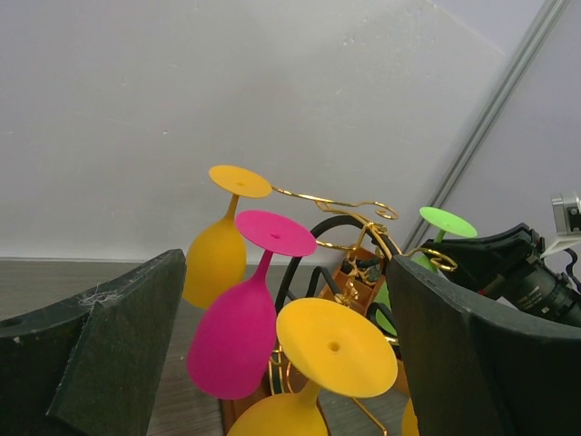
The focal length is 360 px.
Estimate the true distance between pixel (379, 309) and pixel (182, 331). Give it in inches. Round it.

Approx. 13 in.

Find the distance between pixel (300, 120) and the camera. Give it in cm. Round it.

Approx. 65 cm.

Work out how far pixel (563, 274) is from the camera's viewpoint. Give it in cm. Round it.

Approx. 40 cm.

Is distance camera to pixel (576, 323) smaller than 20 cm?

No.

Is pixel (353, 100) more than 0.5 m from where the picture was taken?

Yes.

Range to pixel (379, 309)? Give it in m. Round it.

Approx. 0.32 m.

